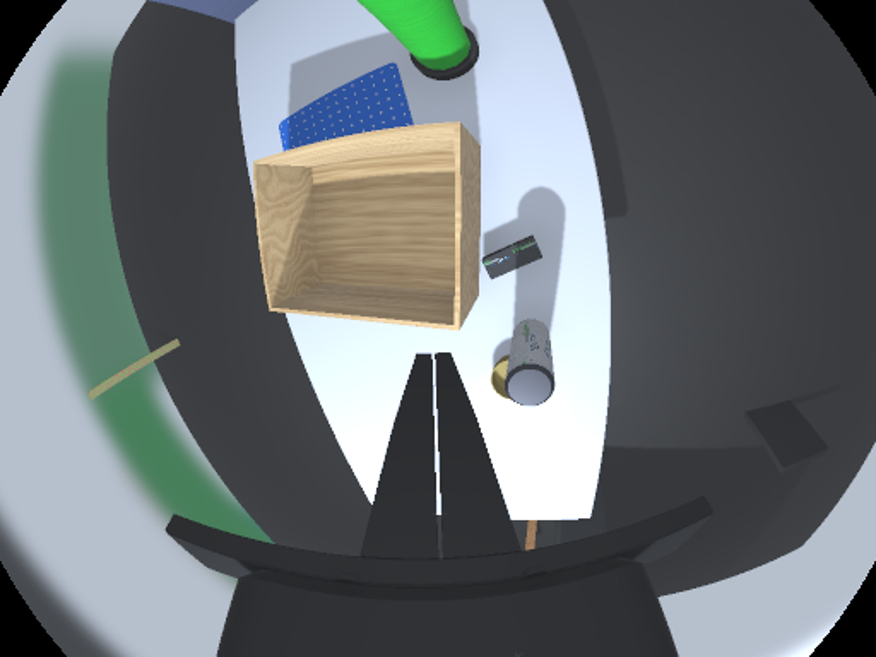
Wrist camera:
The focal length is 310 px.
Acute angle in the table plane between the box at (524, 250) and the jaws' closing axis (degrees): 28
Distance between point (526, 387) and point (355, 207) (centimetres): 33.4
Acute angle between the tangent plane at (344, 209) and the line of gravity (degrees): 90
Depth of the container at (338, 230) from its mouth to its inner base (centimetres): 11.9
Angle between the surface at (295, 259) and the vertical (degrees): 0
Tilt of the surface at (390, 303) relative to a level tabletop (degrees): 90
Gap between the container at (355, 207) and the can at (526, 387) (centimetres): 6.6
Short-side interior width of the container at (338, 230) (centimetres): 19.1
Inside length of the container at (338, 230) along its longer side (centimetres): 25.1
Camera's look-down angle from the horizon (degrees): 62
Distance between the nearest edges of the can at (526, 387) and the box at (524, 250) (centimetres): 7.3
